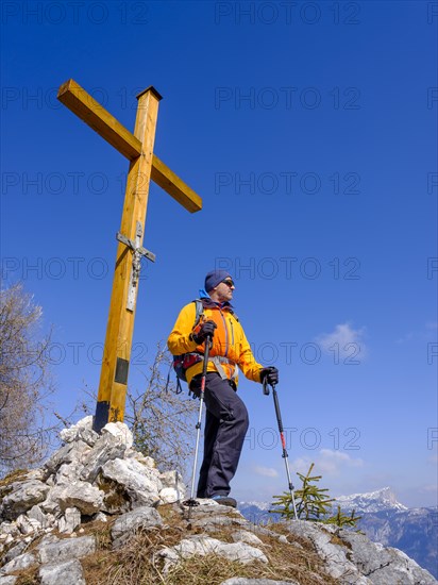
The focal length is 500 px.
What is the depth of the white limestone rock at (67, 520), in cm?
437.9
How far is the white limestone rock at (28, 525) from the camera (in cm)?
454.3
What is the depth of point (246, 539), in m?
3.896
